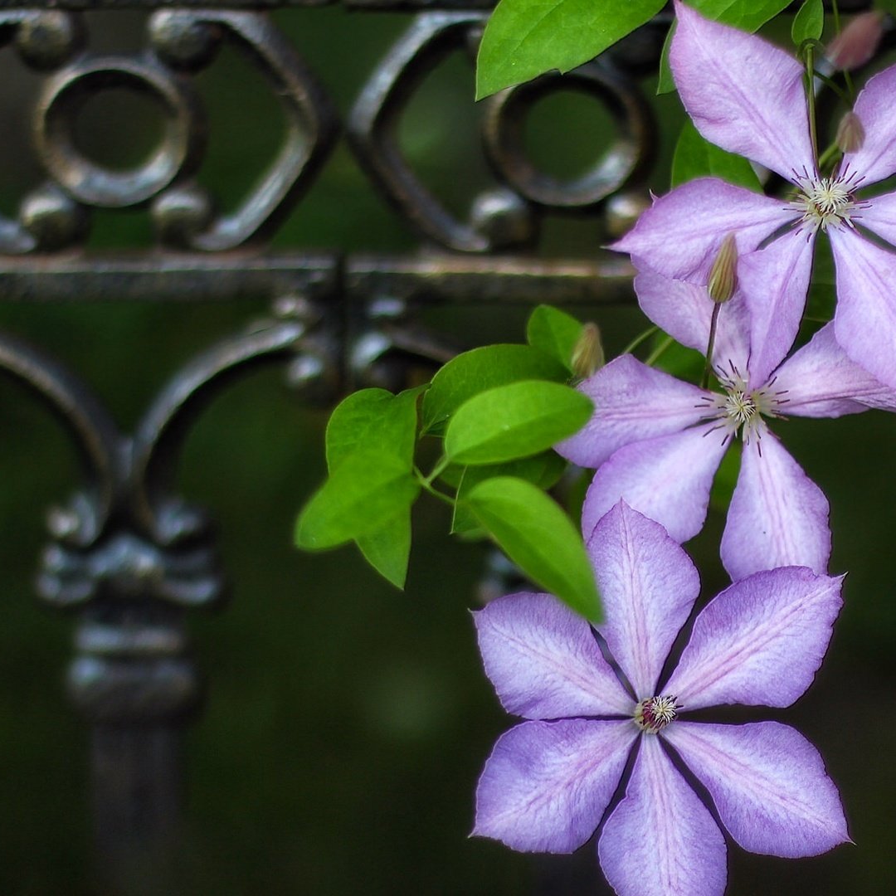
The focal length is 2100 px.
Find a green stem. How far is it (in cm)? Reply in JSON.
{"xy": [810, 96], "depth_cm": 63.2}
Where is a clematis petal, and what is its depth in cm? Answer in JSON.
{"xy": [640, 591], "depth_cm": 62.7}
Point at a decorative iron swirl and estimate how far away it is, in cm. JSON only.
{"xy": [504, 142], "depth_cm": 74.7}
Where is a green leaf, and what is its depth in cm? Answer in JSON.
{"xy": [514, 421], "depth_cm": 59.2}
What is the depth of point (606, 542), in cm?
62.4
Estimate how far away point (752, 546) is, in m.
0.628
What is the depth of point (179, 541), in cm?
77.7
